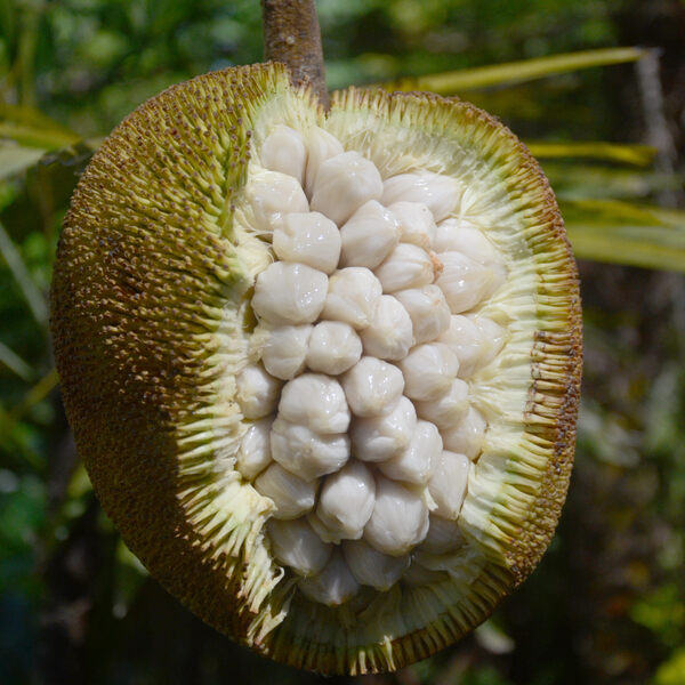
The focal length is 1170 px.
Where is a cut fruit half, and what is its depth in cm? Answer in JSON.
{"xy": [321, 362], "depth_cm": 34.0}
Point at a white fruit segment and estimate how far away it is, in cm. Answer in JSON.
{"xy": [345, 502], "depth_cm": 34.5}
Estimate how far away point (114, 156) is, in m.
0.34
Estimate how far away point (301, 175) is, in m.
0.36
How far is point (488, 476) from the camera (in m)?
0.36
